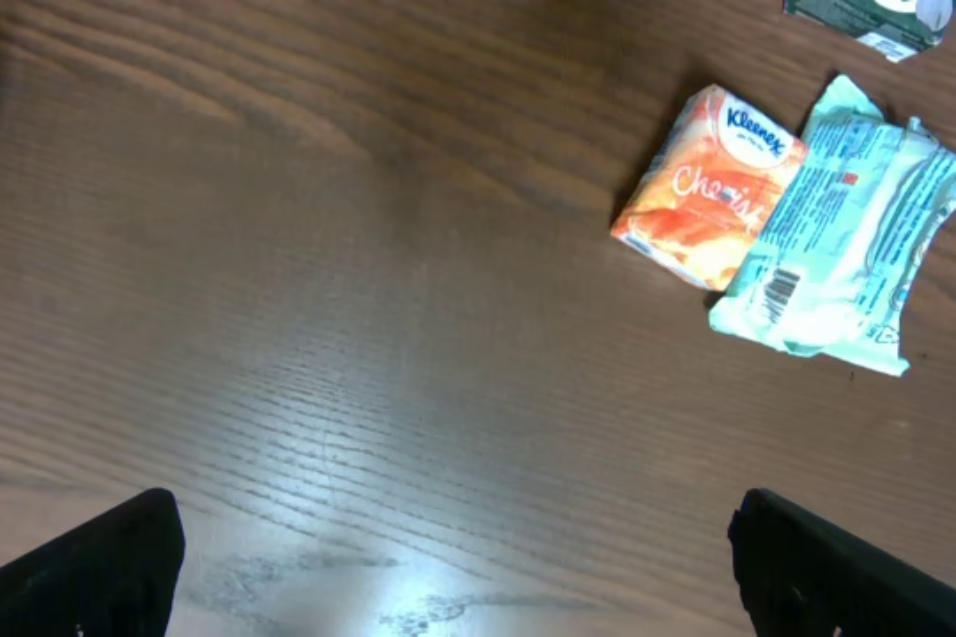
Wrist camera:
**To look directly at the orange Kleenex pack, should a person facing the camera head-on turn right or left?**
left

**When adding a border on one side to centre the green packet at (815, 298), which side is left without a border, right or left?**
left

